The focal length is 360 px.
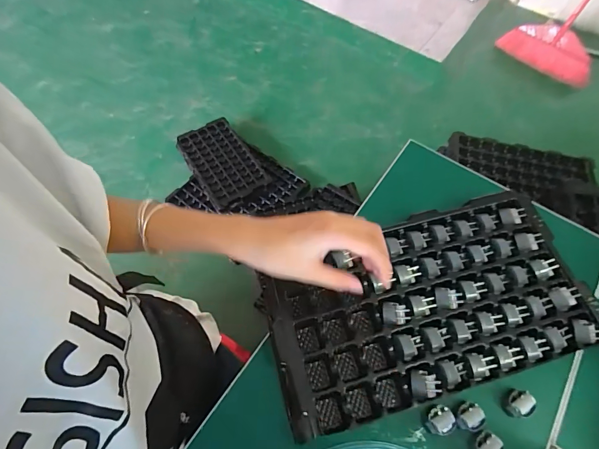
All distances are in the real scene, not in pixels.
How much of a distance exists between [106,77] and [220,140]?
30.42 inches

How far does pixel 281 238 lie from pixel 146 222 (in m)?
0.144

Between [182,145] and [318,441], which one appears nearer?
[318,441]

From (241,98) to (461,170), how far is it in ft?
4.323

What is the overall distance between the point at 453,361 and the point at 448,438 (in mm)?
76

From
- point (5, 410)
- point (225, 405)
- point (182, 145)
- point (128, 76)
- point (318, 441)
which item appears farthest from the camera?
point (128, 76)

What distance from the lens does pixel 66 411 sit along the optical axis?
239mm

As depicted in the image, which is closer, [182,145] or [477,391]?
[477,391]

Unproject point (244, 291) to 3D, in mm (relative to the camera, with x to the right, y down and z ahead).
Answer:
(-175, 213, 1159)

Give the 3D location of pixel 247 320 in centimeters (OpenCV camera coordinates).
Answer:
(-16.1, 29.5, 112.8)

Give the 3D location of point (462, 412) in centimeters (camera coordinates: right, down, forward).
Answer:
(16.2, 18.8, 36.8)

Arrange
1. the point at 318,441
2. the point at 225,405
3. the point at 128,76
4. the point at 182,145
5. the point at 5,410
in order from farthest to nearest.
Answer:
the point at 128,76
the point at 182,145
the point at 225,405
the point at 318,441
the point at 5,410

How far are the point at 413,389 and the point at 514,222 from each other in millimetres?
247

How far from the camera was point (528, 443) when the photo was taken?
37.5 centimetres

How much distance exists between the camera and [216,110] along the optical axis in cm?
162.3

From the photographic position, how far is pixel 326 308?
1.348ft

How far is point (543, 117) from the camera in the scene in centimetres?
182.3

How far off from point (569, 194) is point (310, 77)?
129.0cm

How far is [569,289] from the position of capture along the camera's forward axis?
1.370 ft

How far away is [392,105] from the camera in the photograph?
1771 millimetres

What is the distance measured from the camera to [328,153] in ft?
4.852

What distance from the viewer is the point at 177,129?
1.483 meters

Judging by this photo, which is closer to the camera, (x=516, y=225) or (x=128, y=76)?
(x=516, y=225)
